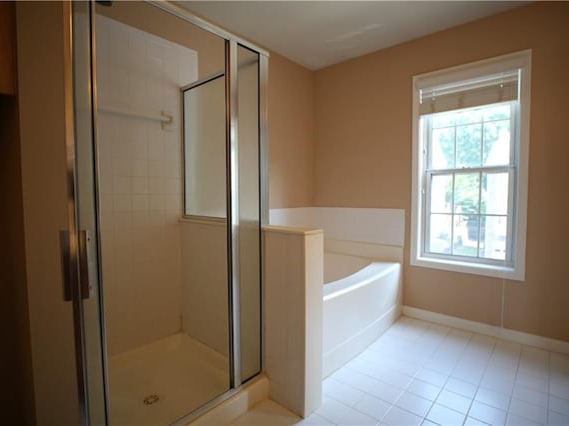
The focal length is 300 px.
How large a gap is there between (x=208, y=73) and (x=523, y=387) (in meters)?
2.95

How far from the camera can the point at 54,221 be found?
3.43 feet

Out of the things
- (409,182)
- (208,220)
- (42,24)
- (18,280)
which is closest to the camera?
(42,24)

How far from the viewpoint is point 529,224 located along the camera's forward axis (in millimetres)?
2186

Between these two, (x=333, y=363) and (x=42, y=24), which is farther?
(x=333, y=363)

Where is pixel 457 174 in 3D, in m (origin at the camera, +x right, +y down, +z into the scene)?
(1.48, -0.33, 2.54)

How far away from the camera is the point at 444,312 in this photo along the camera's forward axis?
2.59m

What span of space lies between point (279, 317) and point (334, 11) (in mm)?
2197

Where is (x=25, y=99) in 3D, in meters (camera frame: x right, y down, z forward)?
(-0.97, -0.42, 1.12)

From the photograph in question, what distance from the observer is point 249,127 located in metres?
1.62

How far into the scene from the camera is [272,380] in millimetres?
1668

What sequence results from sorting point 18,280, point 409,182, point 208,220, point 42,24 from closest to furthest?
point 42,24 < point 18,280 < point 208,220 < point 409,182

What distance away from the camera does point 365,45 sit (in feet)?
9.01

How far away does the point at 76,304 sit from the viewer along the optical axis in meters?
1.00

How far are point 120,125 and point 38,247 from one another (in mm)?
1145

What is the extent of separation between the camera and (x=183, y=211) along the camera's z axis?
91.5 inches

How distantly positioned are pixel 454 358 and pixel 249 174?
188 cm

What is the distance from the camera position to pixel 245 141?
5.25ft

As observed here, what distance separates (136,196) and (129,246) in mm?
356

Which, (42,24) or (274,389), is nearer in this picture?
(42,24)

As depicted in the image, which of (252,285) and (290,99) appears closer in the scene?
(252,285)

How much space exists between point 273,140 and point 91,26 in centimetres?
200

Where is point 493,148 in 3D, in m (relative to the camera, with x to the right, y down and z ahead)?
(1.66, -0.51, 2.37)
